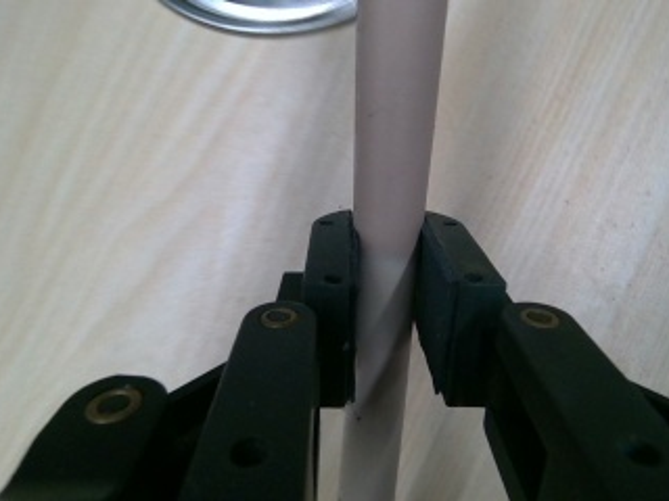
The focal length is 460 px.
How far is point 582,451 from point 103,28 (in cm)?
20.9

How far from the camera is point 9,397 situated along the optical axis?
0.566 ft

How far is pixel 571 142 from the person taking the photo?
153 millimetres

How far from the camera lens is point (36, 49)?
182 mm

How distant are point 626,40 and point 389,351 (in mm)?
141

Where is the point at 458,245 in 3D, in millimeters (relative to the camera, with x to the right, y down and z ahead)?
(25, -1, 91)

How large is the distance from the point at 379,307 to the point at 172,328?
9.7cm

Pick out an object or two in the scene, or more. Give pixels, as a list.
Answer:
- handle (402, 126)

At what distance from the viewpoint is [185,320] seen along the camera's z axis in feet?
0.544

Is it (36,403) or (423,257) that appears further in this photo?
(36,403)

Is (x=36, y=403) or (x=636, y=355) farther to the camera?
(x=36, y=403)

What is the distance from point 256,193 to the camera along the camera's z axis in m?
0.168

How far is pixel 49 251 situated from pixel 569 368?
0.593ft

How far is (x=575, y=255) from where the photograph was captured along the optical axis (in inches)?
5.87

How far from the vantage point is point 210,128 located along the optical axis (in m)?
0.174

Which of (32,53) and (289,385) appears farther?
(32,53)

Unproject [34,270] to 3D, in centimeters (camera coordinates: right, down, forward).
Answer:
(-11.3, 0.7, 17.5)

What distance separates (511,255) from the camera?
0.152 metres
